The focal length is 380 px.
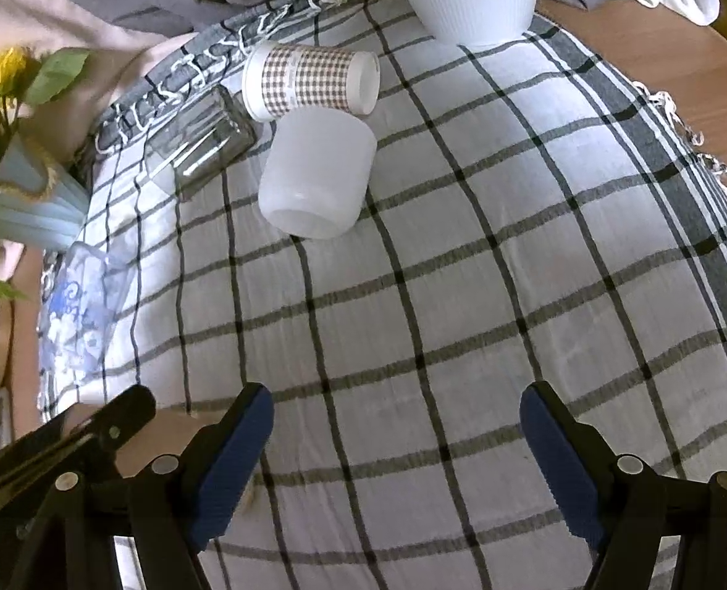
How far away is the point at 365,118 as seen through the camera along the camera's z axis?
276mm

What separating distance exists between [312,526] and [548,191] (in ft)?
0.819

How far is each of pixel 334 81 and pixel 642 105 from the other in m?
0.223

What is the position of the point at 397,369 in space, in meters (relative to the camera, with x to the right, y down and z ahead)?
(0.019, 0.042, 0.209)

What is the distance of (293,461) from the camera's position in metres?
0.213

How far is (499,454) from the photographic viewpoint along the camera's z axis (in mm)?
175

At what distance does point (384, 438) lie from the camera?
0.199 meters

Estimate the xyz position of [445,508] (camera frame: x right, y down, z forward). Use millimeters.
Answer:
(41, 114, 176)

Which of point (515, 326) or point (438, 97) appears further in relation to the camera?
point (438, 97)

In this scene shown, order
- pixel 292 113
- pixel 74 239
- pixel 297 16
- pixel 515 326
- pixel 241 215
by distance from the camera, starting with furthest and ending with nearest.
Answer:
pixel 74 239
pixel 297 16
pixel 241 215
pixel 292 113
pixel 515 326

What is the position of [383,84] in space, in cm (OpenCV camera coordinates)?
(1.4, -17.6, 28.3)

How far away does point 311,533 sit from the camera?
0.639ft

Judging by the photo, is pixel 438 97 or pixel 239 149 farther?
pixel 239 149

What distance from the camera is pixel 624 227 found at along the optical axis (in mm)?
183

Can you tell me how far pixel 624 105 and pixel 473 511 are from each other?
0.283 metres

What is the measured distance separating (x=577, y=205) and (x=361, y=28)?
28.7 centimetres

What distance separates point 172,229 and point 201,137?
0.091 meters

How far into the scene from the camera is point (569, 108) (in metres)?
0.217

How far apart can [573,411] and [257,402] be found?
0.154m

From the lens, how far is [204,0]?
31.0 cm

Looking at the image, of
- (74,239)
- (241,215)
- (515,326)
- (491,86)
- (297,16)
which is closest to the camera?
(515,326)

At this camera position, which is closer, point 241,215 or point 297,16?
point 241,215

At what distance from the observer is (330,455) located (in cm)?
20.6
